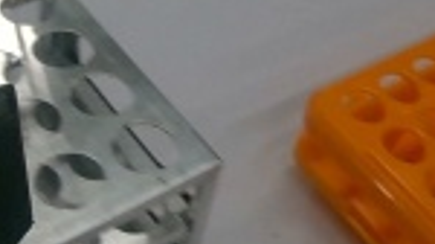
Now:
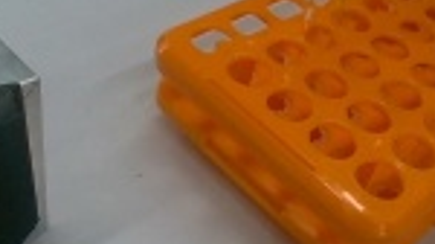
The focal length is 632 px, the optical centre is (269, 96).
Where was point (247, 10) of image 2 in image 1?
[394, 70]
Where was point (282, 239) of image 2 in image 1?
out of view
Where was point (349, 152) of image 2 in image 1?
out of view
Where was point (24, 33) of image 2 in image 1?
[153, 66]
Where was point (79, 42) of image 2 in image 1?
[207, 79]
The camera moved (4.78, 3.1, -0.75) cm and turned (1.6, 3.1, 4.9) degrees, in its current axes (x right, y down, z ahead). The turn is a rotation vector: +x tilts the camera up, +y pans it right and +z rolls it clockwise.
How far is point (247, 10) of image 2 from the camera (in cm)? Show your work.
Same point in image 1: (394, 70)
Lens distortion: small
Corrected for the turn = (394, 70) rotated by (-1.6, -3.1, -4.9) degrees = (357, 79)
Disparity in x = 357 - 247 = 110 px
Pixels from centre = 357 - 269 = 88 px
Depth = (focal length * move right - pixels from centre * move ahead) / disparity = (632 * 4.78 - 88 * (-0.75)) / 110 = (3020.96 - (-66)) / 110 = 3086.96 / 110 = 28.1 cm
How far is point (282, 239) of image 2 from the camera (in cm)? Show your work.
Same point in image 1: out of view, so can't triangulate
Depth by eye: about 25.4 cm
